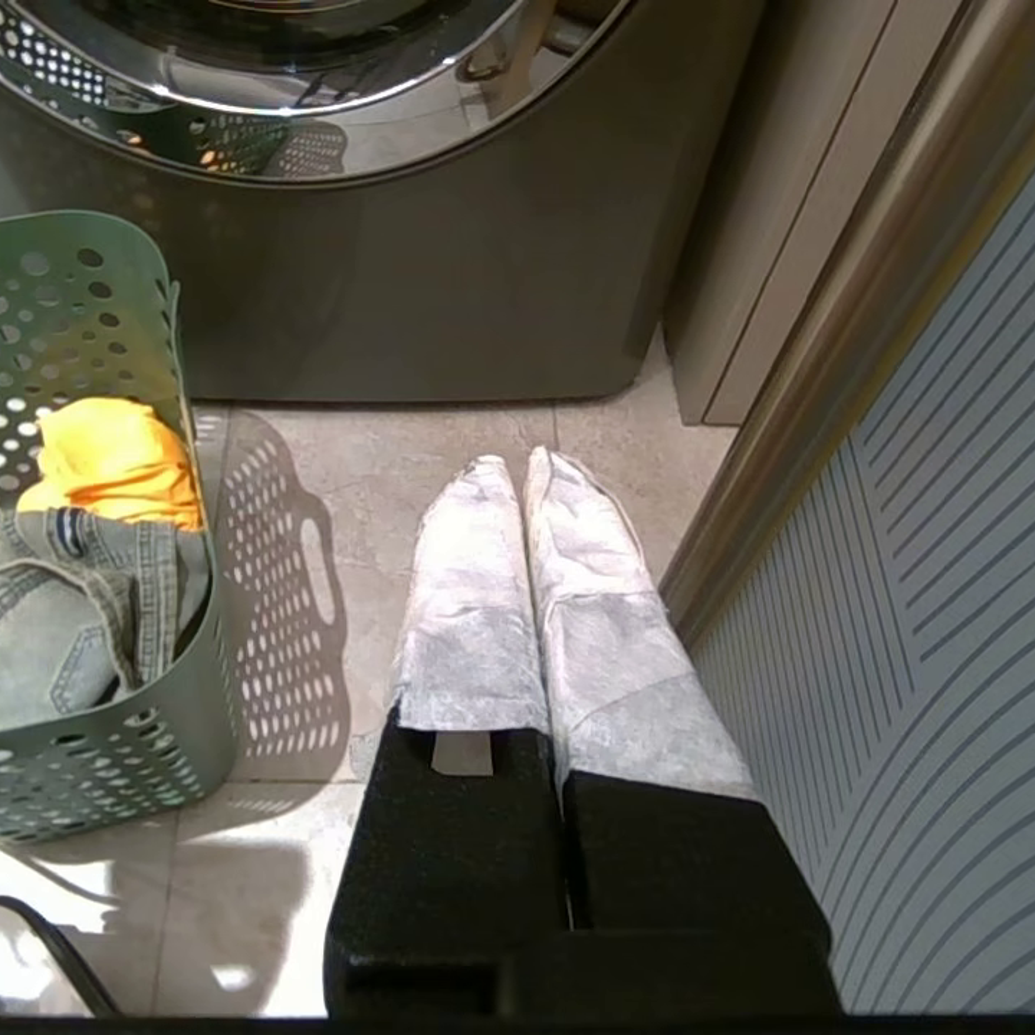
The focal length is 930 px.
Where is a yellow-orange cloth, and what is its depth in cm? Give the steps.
Pixel: (115, 457)
Opposite edges: (43, 450), (191, 468)
Span in the image = sqrt((191 - 43)**2 + (468 - 450)**2) = 149 px
Physical span ~ 12.2 cm
Distance = focal length * physical span / span in the image = 930 * 12.2 / 149 = 76.1 cm
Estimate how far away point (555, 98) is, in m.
0.648
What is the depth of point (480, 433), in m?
0.946
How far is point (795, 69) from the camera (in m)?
0.658
